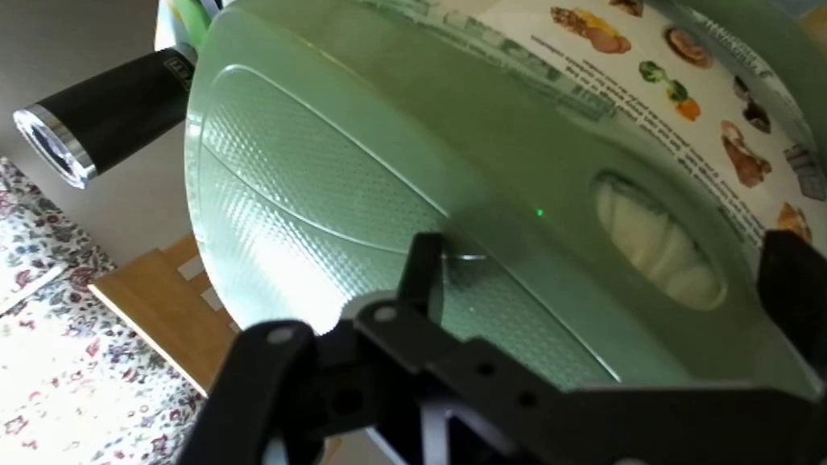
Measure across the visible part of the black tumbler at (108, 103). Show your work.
Actual size ≈ 8.6 cm
Edge pixels: (96, 75), (131, 154)
Size in the image = √((131 - 96)² + (154 - 75)²) = 86 px
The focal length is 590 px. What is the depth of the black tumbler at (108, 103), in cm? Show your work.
Distance = focal length · actual size / size in the image = 590 · 8.6 / 86 = 59.0 cm
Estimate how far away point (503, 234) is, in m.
0.143
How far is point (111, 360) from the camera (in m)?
1.280
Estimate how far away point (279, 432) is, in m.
0.085
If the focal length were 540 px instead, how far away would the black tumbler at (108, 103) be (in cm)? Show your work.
Distance = focal length · actual size / size in the image = 540 · 8.6 / 86 = 54.0 cm
